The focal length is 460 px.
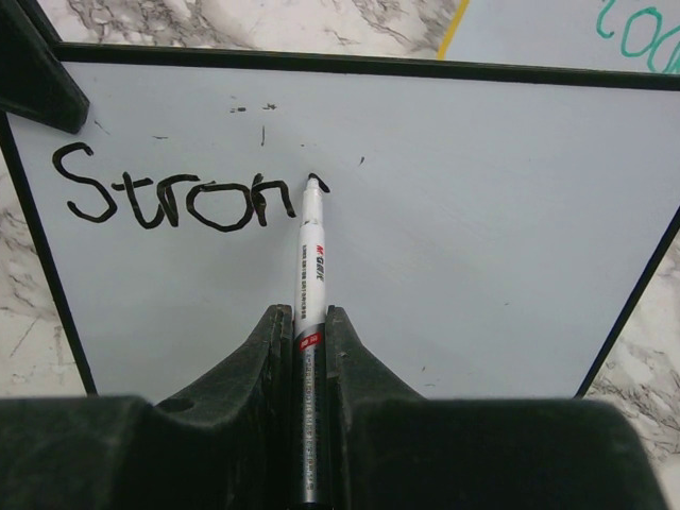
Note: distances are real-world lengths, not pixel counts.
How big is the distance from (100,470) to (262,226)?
180 millimetres

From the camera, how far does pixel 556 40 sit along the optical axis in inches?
13.93

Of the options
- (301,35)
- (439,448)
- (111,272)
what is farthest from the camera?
(301,35)

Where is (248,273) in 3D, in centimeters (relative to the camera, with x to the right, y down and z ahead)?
(-4.4, 0.9, 22.1)

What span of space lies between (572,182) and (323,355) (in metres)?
0.162

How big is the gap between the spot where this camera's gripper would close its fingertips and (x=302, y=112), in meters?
0.083

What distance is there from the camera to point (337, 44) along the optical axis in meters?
0.413

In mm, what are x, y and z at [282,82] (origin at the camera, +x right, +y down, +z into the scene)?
(-22, -65, 175)

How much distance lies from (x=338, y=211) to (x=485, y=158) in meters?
0.067

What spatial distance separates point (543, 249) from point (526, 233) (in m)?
0.015

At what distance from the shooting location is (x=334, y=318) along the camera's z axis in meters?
0.127

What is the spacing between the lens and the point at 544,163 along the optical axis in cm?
20.4

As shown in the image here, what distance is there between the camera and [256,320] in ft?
0.778

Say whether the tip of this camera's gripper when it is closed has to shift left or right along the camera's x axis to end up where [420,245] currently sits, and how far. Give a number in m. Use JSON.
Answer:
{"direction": "right", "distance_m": 0.048}

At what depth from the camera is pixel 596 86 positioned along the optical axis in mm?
187

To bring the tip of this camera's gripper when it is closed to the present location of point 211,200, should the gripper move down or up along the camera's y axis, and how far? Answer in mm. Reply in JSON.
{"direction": "up", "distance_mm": 44}

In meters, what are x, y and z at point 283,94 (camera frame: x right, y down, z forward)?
(-0.022, -0.062, 0.177)

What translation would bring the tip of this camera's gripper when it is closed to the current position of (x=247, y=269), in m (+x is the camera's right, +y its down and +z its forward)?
(-0.035, -0.013, 0.071)

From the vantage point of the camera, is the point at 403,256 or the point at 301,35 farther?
the point at 301,35

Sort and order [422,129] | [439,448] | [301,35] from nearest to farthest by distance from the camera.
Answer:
[439,448] → [422,129] → [301,35]

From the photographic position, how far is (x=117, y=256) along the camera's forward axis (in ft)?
0.683

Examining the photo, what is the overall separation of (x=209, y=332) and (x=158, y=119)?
0.365ft

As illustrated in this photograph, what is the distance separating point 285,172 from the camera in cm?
19.5

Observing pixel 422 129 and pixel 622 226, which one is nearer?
pixel 422 129

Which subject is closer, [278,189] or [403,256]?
[278,189]

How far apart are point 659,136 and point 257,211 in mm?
177

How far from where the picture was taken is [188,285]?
0.726 feet
